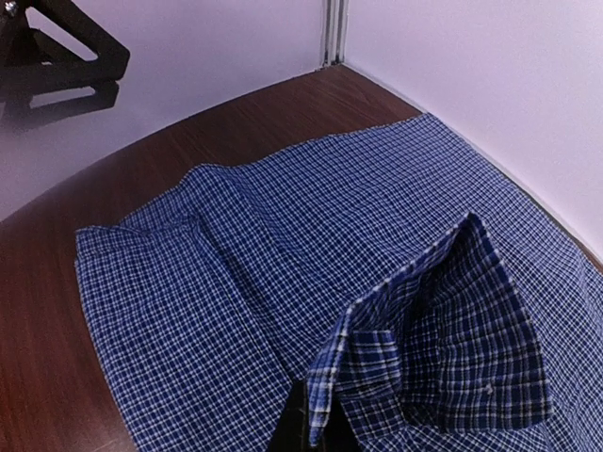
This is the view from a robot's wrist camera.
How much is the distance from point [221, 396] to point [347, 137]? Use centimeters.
About 29.1 cm
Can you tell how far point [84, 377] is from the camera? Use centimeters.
About 19.2 cm
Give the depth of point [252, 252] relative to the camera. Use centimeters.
About 26.1 cm
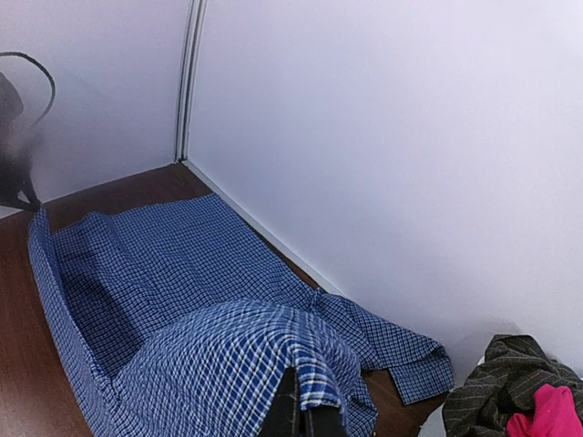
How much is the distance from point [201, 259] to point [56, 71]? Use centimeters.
About 51.8 cm
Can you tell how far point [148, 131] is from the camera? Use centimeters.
About 75.0 cm
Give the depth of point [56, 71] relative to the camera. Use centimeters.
About 46.6 cm
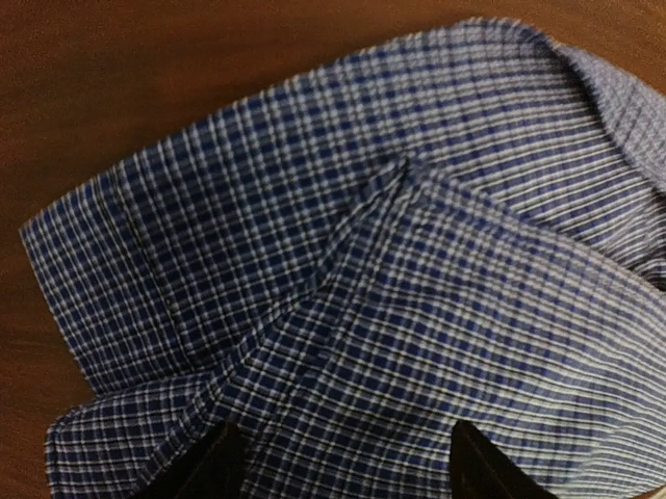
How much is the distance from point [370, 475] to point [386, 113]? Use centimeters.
About 12.2 cm
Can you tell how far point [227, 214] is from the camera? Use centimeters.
About 10.8 cm
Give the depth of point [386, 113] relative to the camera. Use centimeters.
About 11.1 cm
